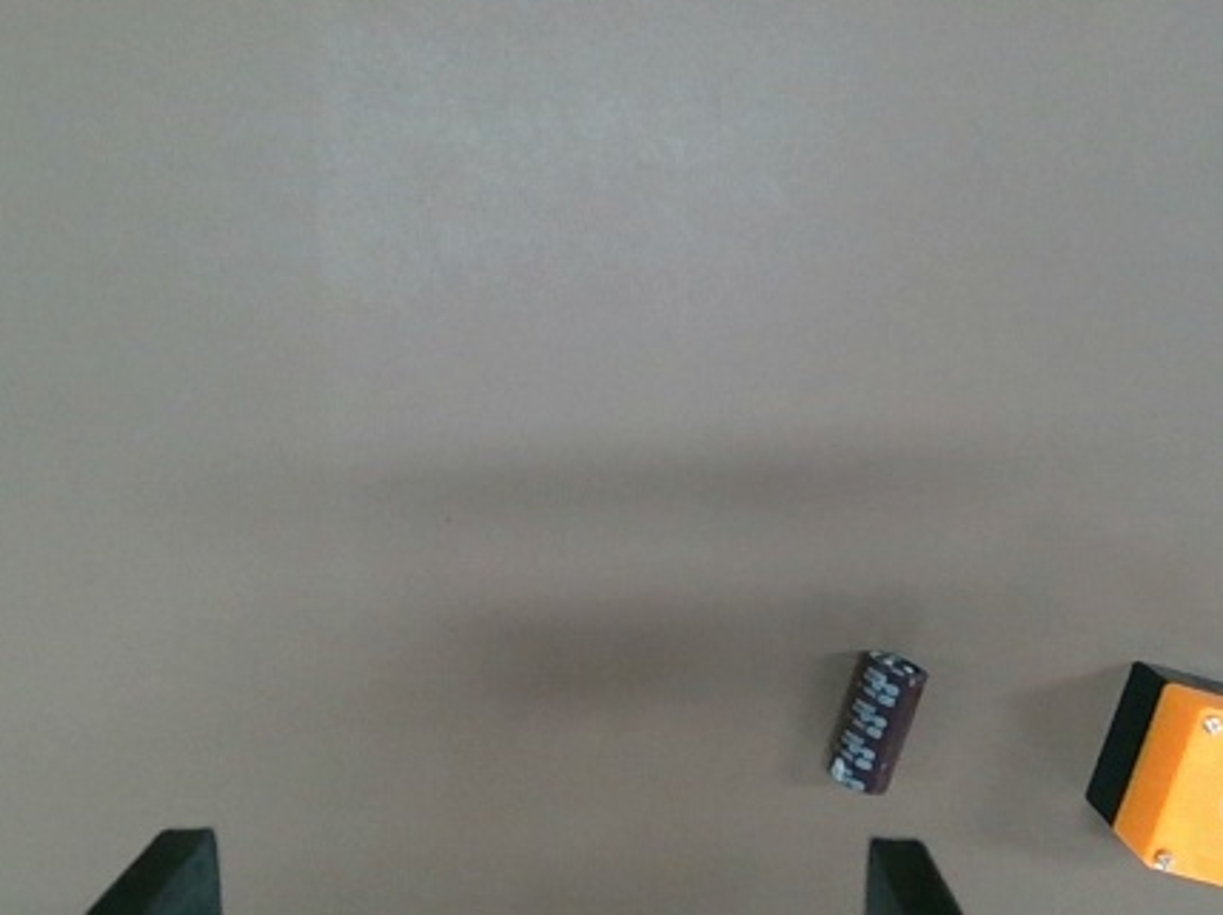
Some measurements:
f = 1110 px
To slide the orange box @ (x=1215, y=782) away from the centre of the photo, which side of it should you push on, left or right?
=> Left.
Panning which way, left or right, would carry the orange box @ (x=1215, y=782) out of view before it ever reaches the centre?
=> Left.
